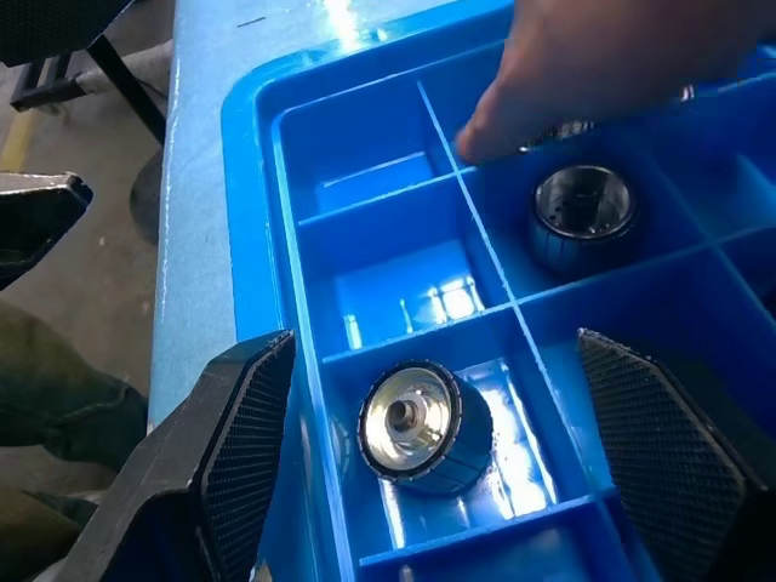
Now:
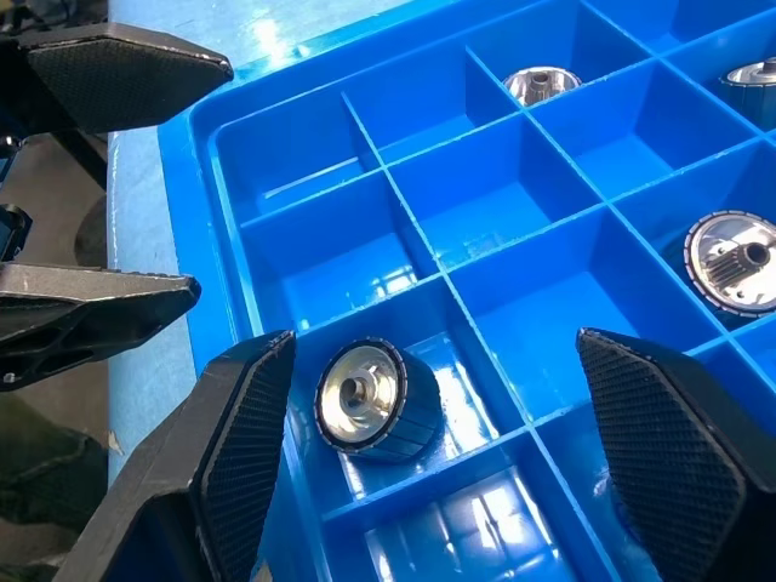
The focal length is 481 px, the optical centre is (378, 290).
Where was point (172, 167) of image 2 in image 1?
[233, 153]
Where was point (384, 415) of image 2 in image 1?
[431, 447]
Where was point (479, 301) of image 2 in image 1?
[548, 332]
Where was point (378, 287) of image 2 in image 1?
[435, 298]
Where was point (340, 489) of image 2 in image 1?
[377, 516]
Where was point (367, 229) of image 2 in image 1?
[431, 235]
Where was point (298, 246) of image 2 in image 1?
[356, 247]
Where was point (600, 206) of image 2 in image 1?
[703, 247]
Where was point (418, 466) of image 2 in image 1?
[461, 502]
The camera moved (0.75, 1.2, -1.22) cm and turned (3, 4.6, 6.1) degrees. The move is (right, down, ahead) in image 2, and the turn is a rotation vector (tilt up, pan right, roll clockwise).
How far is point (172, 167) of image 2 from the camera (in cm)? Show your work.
Match in image 1: (233, 153)
Lens distortion: small
Without the rotation = (233, 153) rotated by (-3, -4.6, -6.1) degrees = (179, 195)
Shift in y = 195 - 167 = 28 px
Pixels from centre = 195 - 290 = -95 px
Depth = (focal length * move down - pixels from centre * move ahead) / shift = (481 * 1.2 - (-95) * (-1.22)) / 28 = (577.2 - 115.9) / 28 = 461.3 / 28 = 16.5 cm
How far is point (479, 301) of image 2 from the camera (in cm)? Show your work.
Match in image 1: (548, 332)
Lens distortion: small
Without the rotation = (548, 332) rotated by (-3, -4.6, -6.1) degrees = (511, 340)
Shift in y = 340 - 301 = 39 px
Pixels from centre = 340 - 290 = 50 px
Depth = (focal length * move down - pixels from centre * move ahead) / shift = (481 * 1.2 - 50 * (-1.22)) / 39 = (577.2 - (-61)) / 39 = 638.2 / 39 = 16.4 cm
